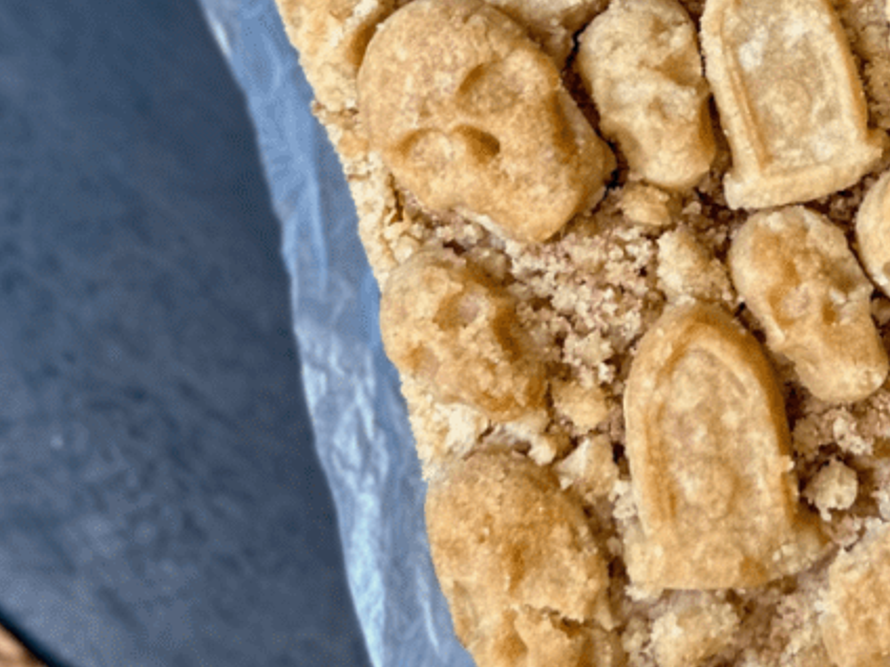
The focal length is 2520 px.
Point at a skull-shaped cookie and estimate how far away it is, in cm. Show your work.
Location: (479, 118)
Edge pixels: (380, 26), (578, 210)
Span in pixels = √((578 − 380)² + (210 − 26)²) = 270 px
Real span ≈ 3.8 cm
Depth = focal length × real span / span in pixels = 2520 × 3.8 / 270 = 35.5 cm
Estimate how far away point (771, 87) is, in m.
0.37
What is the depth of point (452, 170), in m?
0.36
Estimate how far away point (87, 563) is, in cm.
46.2
